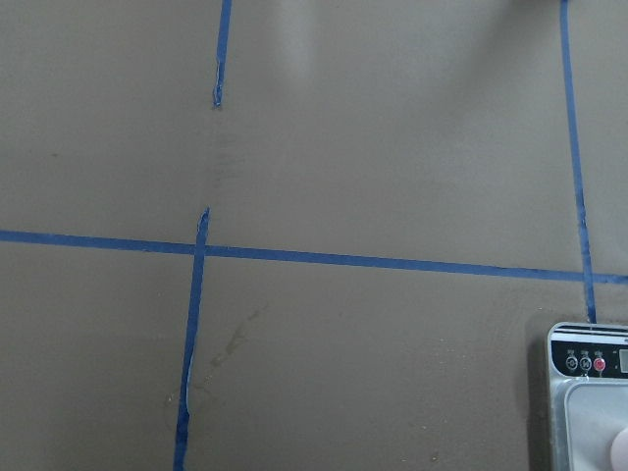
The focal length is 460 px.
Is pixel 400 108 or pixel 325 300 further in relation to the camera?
pixel 400 108

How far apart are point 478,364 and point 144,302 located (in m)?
0.32

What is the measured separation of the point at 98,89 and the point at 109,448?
0.34 metres

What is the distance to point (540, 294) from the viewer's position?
1.543 feet

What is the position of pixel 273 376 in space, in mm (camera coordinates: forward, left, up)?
(418, 38, -126)

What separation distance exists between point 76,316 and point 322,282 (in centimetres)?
22.4

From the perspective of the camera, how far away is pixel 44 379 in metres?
0.39

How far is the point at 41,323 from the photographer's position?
0.40 meters

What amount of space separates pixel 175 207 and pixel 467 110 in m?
0.33

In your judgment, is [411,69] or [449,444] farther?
[411,69]

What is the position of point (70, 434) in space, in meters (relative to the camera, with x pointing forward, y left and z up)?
(0.385, 0.207, -0.166)

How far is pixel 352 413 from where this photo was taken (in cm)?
42.0

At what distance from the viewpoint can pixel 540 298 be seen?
1.541ft

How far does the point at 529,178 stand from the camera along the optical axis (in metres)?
0.50

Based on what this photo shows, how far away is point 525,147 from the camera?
1.655 ft

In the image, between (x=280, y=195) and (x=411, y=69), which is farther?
(x=411, y=69)

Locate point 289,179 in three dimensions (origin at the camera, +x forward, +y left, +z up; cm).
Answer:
(46.0, 2.5, 6.0)

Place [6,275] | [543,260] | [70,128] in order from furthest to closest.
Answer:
[543,260] > [70,128] > [6,275]

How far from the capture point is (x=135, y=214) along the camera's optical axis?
1.416 feet

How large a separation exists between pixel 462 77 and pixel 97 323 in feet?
1.49

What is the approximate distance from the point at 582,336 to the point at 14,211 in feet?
1.81

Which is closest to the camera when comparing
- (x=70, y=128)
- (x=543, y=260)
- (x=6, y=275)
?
(x=6, y=275)

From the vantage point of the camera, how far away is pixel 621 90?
1.769 feet
